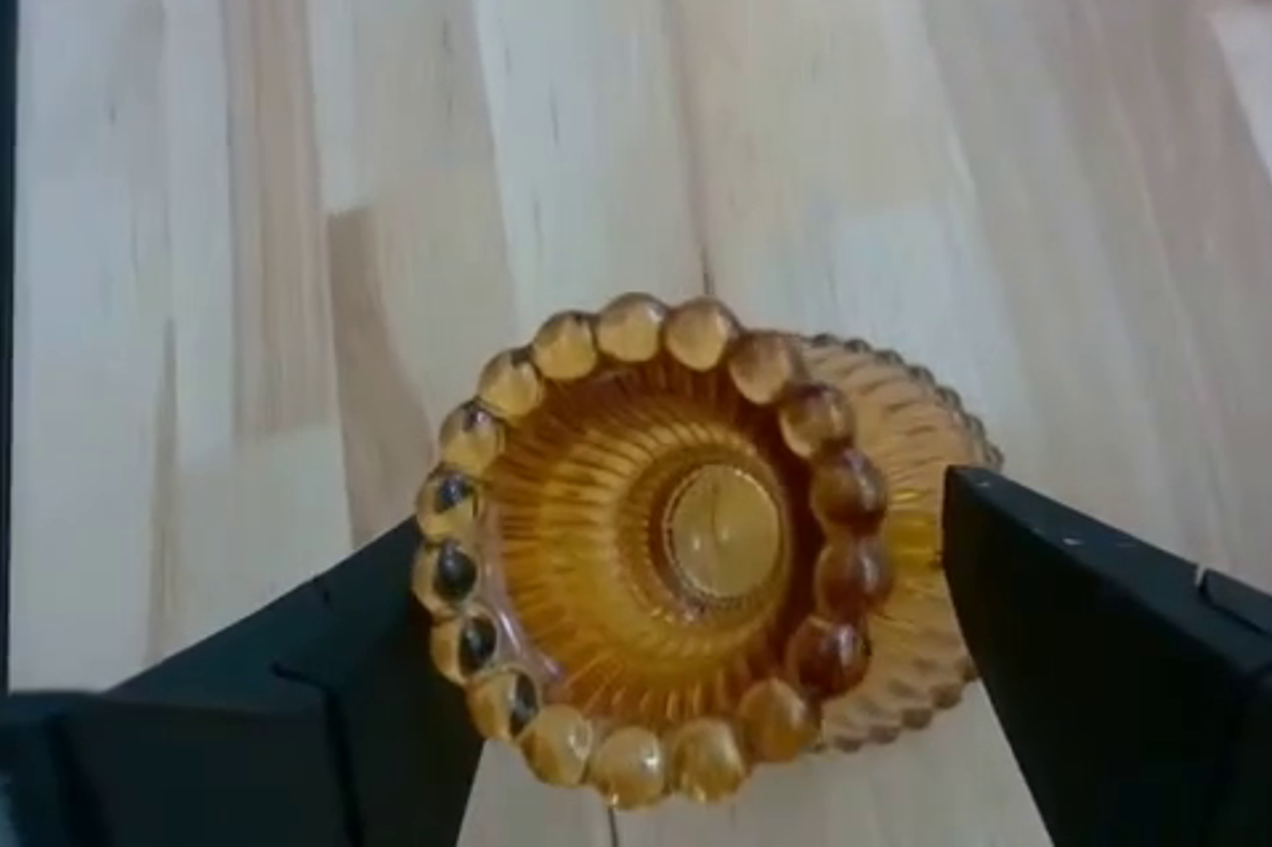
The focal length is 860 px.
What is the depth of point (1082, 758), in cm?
7.7
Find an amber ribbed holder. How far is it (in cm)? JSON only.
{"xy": [681, 590], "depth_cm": 8.9}
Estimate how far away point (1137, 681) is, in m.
0.07
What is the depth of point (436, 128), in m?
0.19
